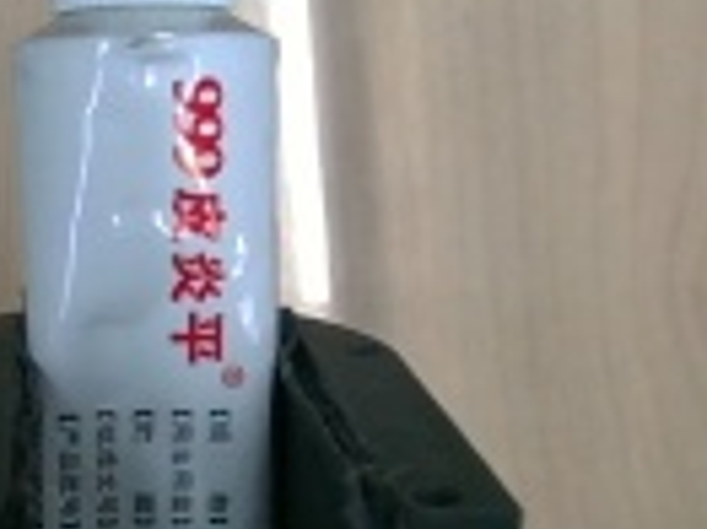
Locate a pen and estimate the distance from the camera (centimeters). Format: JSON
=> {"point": null, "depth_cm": null}
